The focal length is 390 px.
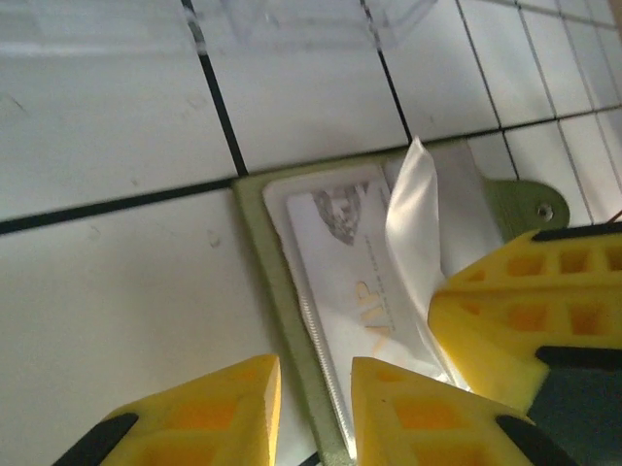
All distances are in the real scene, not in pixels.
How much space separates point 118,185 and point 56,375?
5.3 cm

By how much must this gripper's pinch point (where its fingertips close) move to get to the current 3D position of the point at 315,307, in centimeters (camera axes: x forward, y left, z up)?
(4.1, -0.1, 0.9)

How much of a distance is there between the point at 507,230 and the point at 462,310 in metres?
0.14

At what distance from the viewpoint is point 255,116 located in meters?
0.14

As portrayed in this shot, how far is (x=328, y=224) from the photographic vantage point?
146 mm

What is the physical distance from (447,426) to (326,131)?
12.4 centimetres

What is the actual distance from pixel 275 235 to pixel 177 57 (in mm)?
70

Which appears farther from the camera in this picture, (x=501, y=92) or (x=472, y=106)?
(x=501, y=92)

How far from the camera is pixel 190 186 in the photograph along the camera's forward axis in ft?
0.41

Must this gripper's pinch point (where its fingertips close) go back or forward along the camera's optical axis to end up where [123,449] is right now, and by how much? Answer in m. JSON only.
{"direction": "back", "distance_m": 0.038}

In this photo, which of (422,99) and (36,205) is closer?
(36,205)

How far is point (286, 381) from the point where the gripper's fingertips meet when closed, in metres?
0.04

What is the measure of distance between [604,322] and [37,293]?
139 mm

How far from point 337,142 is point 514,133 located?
166 mm

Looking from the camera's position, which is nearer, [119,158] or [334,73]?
[119,158]

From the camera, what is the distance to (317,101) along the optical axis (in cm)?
16.5

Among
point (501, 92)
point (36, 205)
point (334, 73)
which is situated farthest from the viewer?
point (501, 92)

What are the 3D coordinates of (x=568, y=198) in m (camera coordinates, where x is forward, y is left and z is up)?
(0.295, -0.201, 0.028)

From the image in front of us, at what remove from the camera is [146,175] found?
11.8cm

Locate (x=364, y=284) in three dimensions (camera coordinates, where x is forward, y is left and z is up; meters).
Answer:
(0.148, -0.021, -0.019)

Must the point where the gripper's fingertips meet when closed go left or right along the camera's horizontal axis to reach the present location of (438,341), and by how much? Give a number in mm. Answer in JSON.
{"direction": "right", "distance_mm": 40}

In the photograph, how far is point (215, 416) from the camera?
0.07 metres

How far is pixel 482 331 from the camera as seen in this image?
0.336ft

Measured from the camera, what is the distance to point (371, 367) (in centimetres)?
8.3

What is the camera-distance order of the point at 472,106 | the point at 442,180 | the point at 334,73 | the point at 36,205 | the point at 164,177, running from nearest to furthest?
the point at 36,205 → the point at 164,177 → the point at 334,73 → the point at 442,180 → the point at 472,106

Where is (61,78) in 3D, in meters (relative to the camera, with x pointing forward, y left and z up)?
(0.109, 0.071, 0.045)

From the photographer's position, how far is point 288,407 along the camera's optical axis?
0.13 m
